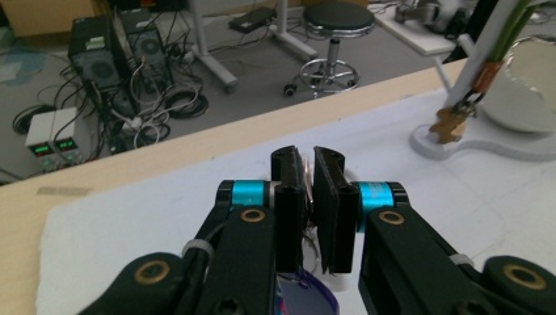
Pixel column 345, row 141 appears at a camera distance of 40.6 cm.
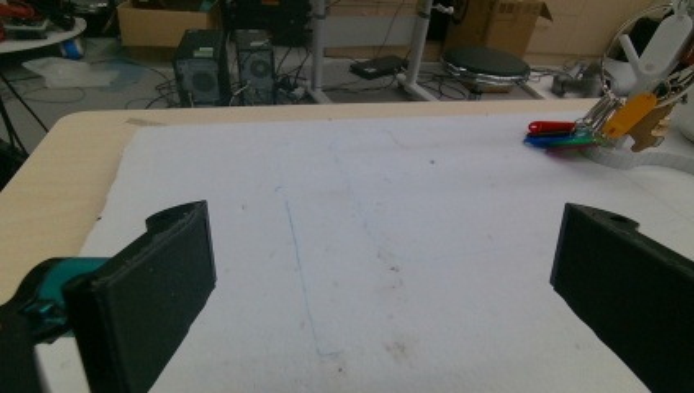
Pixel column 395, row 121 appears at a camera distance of 40.3 cm.
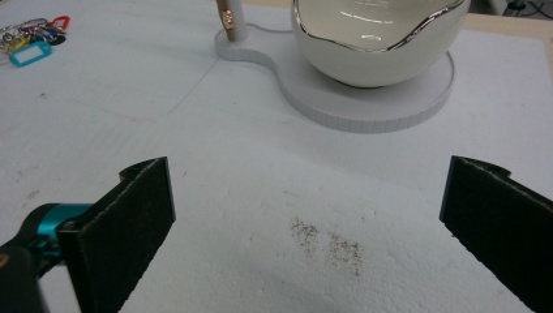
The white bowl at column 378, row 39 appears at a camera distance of 26.6 cm.
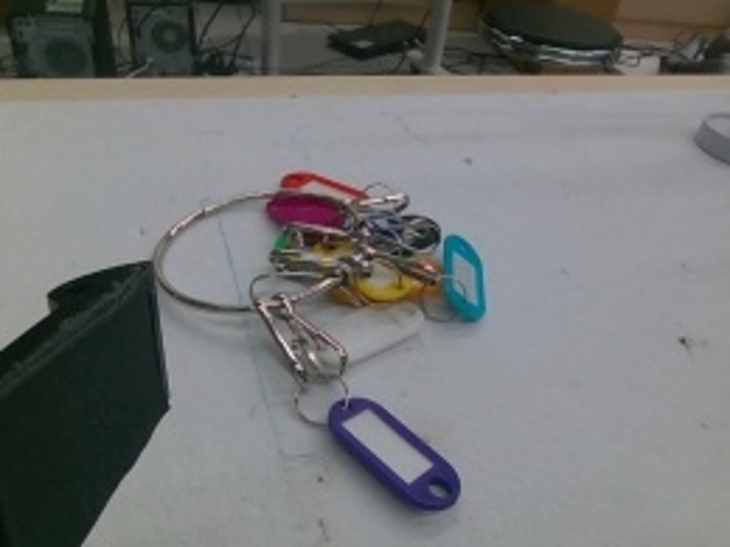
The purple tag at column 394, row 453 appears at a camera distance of 19.0 cm.
